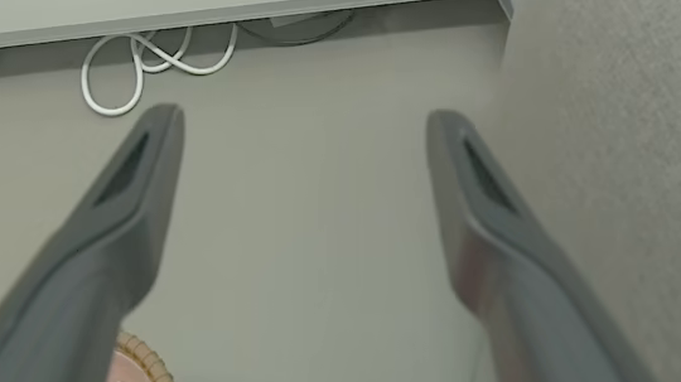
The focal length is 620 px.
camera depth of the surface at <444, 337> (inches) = 20.5
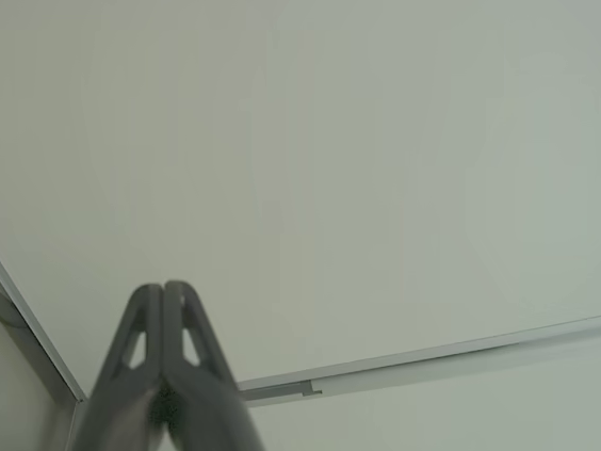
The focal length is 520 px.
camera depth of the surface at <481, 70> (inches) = 27.3
